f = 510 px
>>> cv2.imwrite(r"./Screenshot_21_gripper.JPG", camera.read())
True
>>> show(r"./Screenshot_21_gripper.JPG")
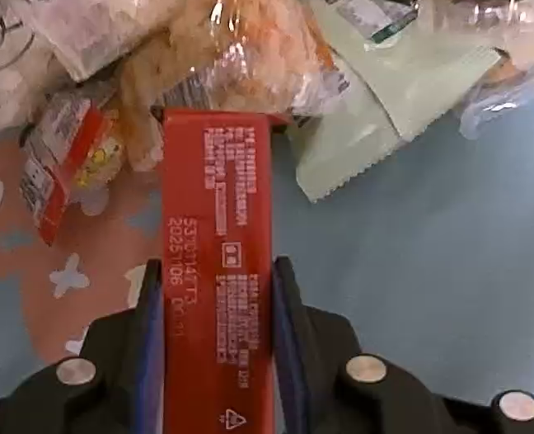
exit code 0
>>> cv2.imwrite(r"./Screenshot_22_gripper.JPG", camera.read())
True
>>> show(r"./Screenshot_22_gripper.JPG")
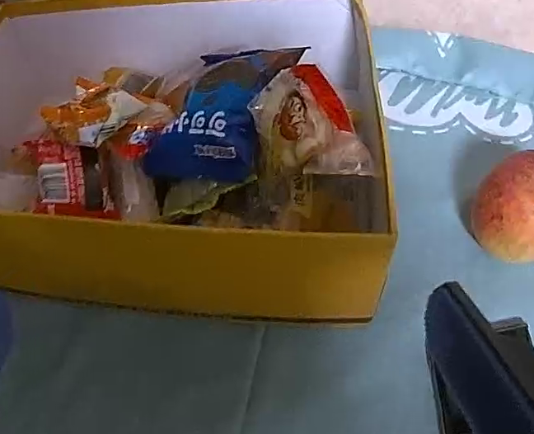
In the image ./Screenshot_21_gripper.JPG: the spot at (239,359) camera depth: 4.2 in.
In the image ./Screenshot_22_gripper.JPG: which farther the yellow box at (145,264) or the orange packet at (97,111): The orange packet.
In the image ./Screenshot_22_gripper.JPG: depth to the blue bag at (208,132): 11.7 in.
